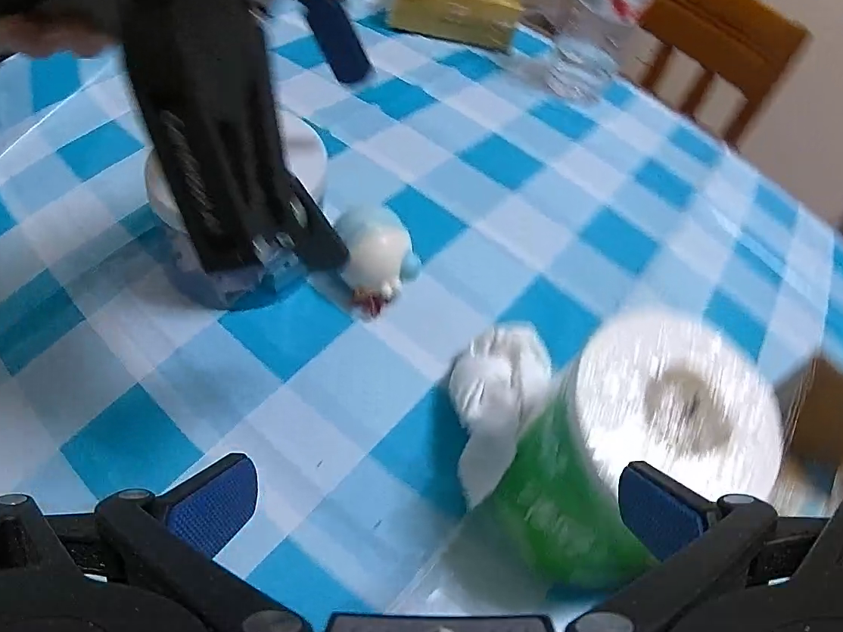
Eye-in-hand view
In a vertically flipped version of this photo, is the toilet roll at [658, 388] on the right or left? Right
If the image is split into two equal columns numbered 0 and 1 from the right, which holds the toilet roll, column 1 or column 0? Column 0
